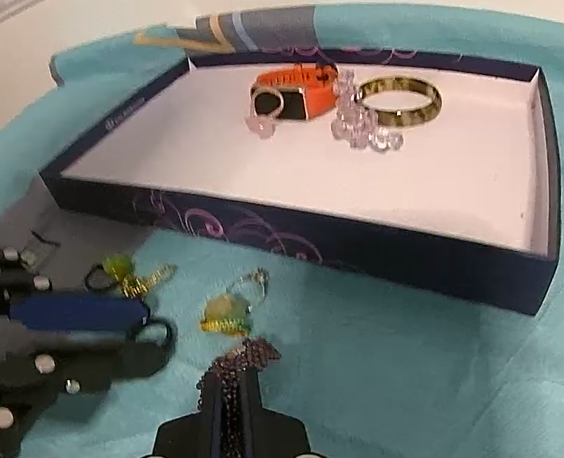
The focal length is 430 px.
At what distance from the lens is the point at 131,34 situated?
0.483 metres

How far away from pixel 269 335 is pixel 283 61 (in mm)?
244

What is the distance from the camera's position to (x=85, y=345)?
0.140 m

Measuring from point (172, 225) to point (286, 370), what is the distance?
0.107 meters

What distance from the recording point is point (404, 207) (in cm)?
20.6

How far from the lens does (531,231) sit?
0.582 ft

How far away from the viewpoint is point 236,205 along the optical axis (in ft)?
0.610

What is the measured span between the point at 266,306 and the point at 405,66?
0.210 meters

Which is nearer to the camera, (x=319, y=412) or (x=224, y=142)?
(x=319, y=412)

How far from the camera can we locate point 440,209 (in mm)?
200

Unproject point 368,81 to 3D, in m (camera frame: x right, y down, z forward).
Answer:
(0.064, -0.108, 0.296)

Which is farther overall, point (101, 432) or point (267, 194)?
point (267, 194)

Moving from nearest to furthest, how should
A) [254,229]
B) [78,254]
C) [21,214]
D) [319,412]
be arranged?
[319,412]
[254,229]
[78,254]
[21,214]

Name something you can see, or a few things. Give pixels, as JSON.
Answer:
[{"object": "purple beaded bracelet", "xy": [235, 390]}]

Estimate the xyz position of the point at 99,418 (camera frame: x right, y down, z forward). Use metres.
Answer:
(-0.072, 0.075, 0.149)

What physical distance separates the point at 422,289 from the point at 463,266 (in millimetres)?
24

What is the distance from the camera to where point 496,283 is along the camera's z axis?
14.6cm

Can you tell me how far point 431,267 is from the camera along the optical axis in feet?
0.514
